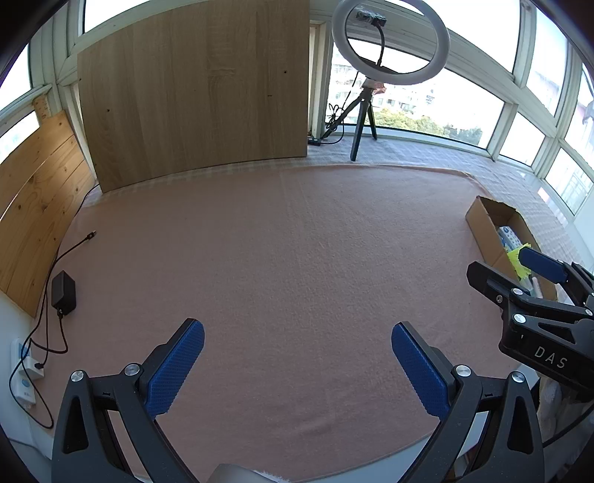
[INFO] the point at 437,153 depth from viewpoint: 626mm
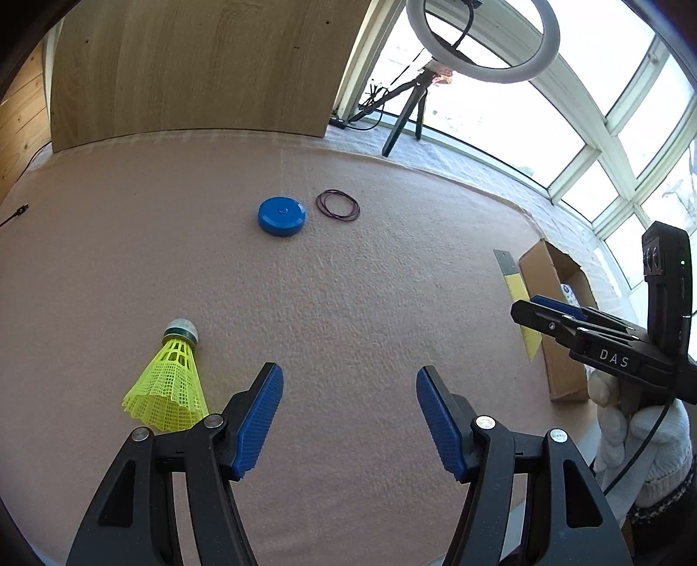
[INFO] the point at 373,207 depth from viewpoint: 333mm
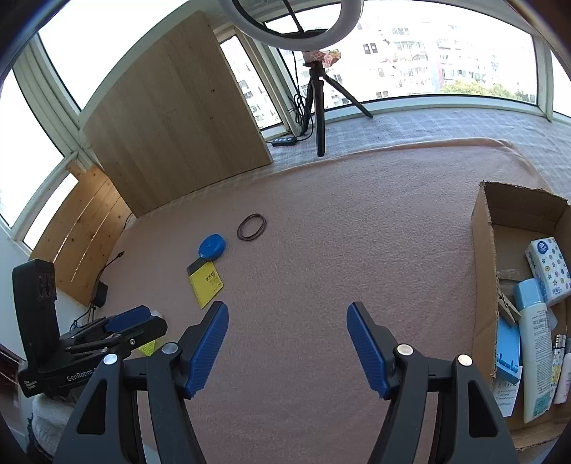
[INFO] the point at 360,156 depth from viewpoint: 357mm
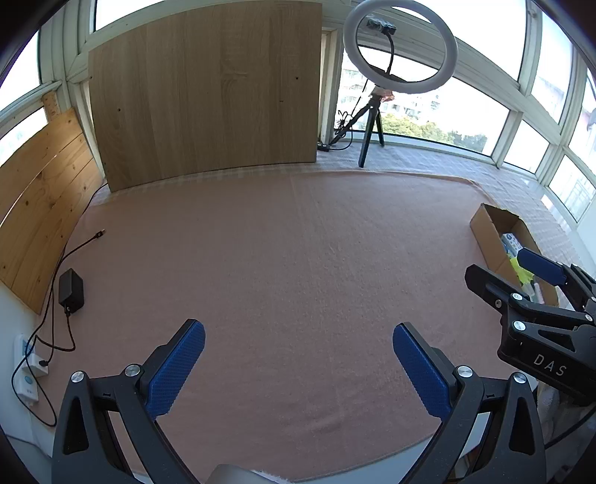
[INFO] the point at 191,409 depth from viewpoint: 198mm
